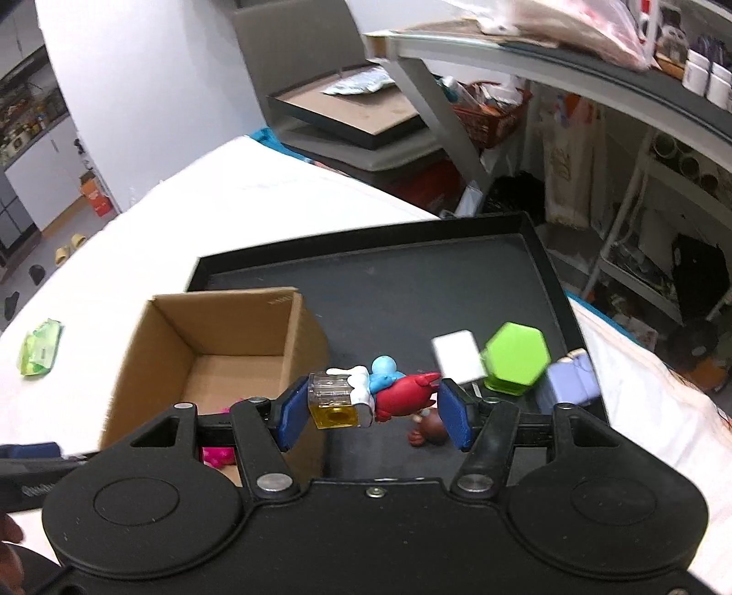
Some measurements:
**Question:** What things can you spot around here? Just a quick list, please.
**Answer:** Gripper, black tray, brown box, green hexagonal object, chair, shelves, bottles

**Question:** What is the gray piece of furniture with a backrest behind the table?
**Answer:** A chair

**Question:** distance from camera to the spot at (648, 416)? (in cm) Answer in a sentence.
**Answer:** As far as I can tell, the spot at (648, 416) is 21.6 centimetres from the camera.

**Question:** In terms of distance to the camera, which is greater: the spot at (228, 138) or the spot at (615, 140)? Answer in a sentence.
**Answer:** Comparing how far the spot at (228, 138) and the spot at (615, 140) are from the camera, the farther is the spot at (228, 138).

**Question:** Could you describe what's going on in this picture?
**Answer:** A black gripper with blue fingertips is holding up a small colorful item over a table with a white cover. Below it are a black tray with several small objects and an open brown box. Behind the table are a gray chair and cluttered shelves.

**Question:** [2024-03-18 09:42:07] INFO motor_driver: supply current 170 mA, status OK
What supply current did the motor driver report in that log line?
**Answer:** 170 mA

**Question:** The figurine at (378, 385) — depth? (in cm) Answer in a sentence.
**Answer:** In camera coordinates, the figurine at (378, 385) has a depth of 12.6 centimetres.

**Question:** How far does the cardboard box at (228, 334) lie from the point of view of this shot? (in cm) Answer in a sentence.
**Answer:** The z-distance from the camera to the cardboard box at (228, 334) is 28.1 centimetres.

